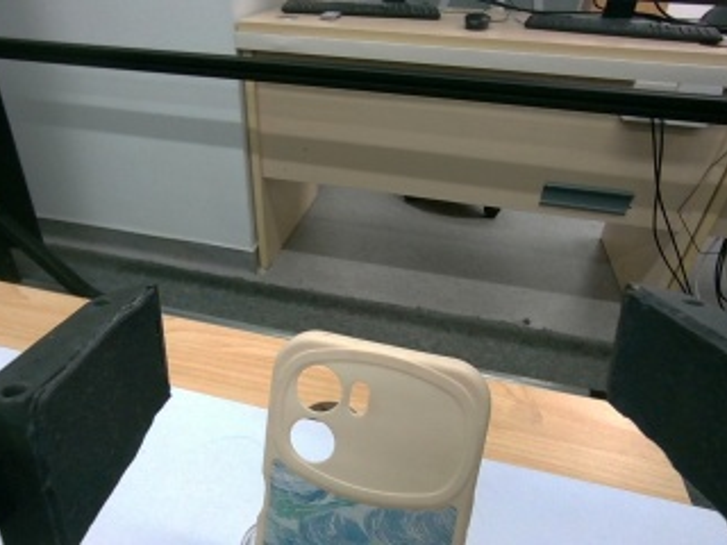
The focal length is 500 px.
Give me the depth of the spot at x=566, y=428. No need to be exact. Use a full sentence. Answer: The range from the camera to the spot at x=566, y=428 is 0.4 meters.
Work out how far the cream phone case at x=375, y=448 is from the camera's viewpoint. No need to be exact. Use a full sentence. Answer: The camera is separated from the cream phone case at x=375, y=448 by 0.2 meters.
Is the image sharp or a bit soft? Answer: A bit soft and grainy
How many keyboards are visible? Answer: Two keyboards are visible.
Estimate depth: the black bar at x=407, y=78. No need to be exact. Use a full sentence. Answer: The distance between the camera and the black bar at x=407, y=78 comes out to 0.9 meters.
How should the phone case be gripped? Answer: Gently, by its side edges
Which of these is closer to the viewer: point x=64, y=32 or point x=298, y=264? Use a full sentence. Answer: Of point x=64, y=32 and point x=298, y=264, nearest the camera position is point x=64, y=32.
